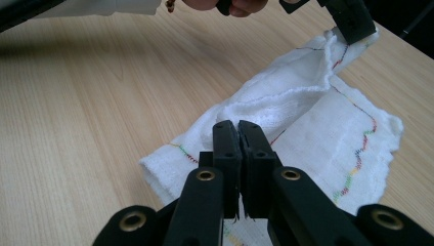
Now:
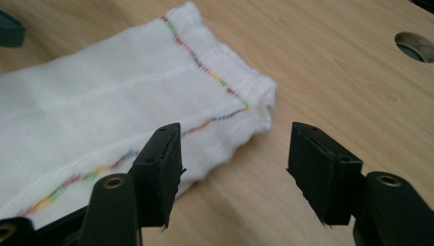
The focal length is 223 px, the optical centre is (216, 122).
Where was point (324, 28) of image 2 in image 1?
[397, 89]
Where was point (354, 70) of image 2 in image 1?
[425, 126]
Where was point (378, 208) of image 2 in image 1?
on the gripper
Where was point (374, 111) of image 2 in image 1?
out of view
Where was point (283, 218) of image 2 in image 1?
hidden
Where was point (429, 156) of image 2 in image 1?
out of view
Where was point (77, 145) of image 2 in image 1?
hidden
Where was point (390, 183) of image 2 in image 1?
on the gripper
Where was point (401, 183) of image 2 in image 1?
on the gripper
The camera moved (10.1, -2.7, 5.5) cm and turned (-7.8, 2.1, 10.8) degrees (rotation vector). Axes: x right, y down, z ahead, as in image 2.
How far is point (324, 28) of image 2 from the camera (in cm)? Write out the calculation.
In image 1: (397, 89)
Lens distortion: small
Corrected for the turn = (397, 89) rotated by (7.8, -2.1, -10.8) degrees = (378, 25)
Disparity in x = 378 − 324 = 54 px
Pixels from centre = 378 − 216 = 162 px
Depth = (focal length × move right − pixels from centre × move ahead) ÷ disparity = (223 × 10.1 − 162 × 5.5) ÷ 54 = (2252.3 − 891) ÷ 54 = 1361.3 ÷ 54 = 25.2 cm
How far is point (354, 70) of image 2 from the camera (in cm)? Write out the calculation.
In image 1: (425, 126)
Lens distortion: small
Corrected for the turn = (425, 126) rotated by (7.8, -2.1, -10.8) degrees = (408, 58)
Disparity in x = 408 − 354 = 54 px
Pixels from centre = 408 − 216 = 192 px
Depth = (focal length × move right − pixels from centre × move ahead) ÷ disparity = (223 × 10.1 − 192 × 5.5) ÷ 54 = (2252.3 − 1056) ÷ 54 = 1196.3 ÷ 54 = 22.2 cm
